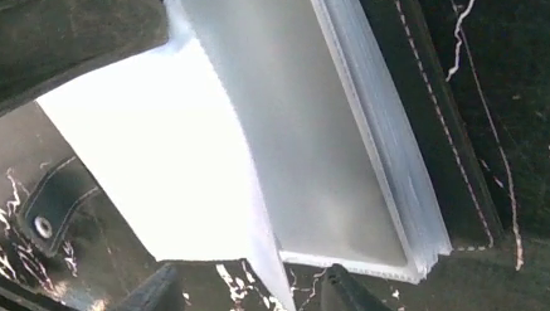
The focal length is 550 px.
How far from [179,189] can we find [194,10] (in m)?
0.071

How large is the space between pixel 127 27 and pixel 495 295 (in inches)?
5.25

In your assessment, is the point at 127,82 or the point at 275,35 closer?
the point at 275,35

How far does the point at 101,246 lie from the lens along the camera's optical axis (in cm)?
27.8

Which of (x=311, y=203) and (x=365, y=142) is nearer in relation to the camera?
(x=365, y=142)

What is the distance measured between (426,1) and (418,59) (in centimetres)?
1.4

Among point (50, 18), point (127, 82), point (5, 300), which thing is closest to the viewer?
point (50, 18)

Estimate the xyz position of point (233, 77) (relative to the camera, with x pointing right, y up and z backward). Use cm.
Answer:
(-1.2, 2.2, -15.7)

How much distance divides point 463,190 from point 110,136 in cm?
12.7

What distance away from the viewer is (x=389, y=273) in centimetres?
16.7

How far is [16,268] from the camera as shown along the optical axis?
0.360 metres

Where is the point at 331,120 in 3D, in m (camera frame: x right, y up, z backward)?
(0.015, 0.009, -0.147)

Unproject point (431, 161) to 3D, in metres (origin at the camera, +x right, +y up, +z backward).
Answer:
(0.042, -0.002, -0.150)

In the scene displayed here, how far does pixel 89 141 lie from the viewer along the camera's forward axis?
0.214 metres

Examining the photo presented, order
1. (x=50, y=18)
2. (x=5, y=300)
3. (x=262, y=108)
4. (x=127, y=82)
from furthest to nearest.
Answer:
(x=5, y=300)
(x=127, y=82)
(x=262, y=108)
(x=50, y=18)

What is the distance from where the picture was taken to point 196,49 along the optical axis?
0.520 feet

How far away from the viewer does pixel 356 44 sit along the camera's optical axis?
0.444 ft

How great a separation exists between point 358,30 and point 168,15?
0.055m

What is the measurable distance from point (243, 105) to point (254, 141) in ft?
0.039

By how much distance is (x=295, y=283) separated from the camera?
8.39 inches

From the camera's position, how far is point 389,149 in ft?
0.474

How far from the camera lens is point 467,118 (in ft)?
0.455

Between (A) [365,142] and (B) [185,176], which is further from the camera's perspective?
(B) [185,176]
